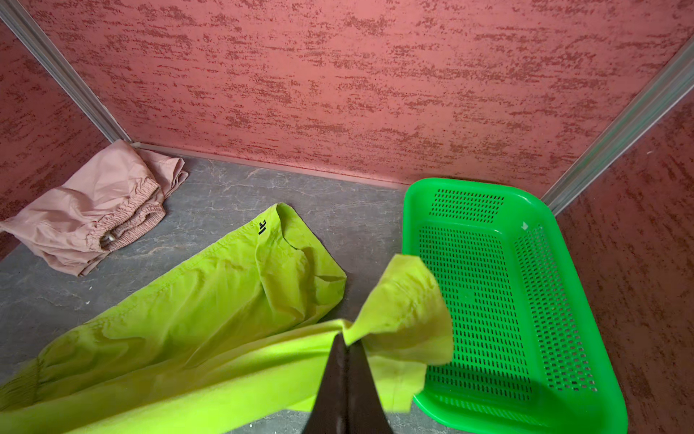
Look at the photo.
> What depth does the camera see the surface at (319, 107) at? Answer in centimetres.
Roughly 53.0 centimetres.
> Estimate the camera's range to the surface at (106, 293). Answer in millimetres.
Roughly 477 millimetres.
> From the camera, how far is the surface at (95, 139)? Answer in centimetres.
Roughly 70.3 centimetres.
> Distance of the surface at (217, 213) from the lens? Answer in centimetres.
Roughly 58.3 centimetres.
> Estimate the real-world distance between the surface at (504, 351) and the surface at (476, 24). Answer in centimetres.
Roughly 48.5 centimetres.
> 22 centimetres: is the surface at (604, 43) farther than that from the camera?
Yep.
